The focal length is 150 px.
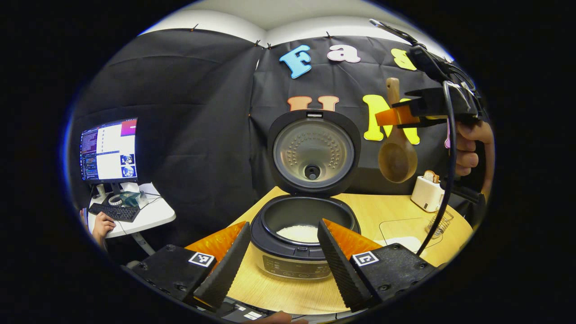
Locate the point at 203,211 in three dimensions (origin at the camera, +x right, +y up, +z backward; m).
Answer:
(-0.546, -0.353, -0.774)

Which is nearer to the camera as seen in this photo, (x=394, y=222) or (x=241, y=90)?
(x=394, y=222)

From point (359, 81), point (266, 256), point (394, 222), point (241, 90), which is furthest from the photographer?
point (241, 90)

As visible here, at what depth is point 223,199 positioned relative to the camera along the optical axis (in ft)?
2.842

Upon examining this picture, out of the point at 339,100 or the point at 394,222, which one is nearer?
the point at 394,222

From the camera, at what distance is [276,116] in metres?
0.871

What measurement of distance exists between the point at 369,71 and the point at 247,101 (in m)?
0.851

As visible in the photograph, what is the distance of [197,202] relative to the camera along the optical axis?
2.437ft

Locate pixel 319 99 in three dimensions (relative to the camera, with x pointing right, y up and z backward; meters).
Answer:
(0.198, 0.449, -0.776)

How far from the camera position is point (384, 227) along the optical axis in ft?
1.256

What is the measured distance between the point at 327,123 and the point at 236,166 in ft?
2.527

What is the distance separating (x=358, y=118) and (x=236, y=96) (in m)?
0.786

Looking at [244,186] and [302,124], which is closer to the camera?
[302,124]

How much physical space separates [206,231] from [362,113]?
131.0 cm

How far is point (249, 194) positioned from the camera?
3.290 feet

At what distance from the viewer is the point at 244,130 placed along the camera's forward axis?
927 millimetres

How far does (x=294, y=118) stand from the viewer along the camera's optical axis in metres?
0.289

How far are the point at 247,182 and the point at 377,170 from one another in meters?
0.849

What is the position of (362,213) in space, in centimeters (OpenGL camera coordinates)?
(32.4, -24.4, -52.2)

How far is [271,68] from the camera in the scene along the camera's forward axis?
2.813ft

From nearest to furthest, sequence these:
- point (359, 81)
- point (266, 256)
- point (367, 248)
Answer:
point (367, 248)
point (266, 256)
point (359, 81)

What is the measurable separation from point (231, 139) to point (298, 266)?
34.26 inches

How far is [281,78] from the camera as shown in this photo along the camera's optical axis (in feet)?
2.799
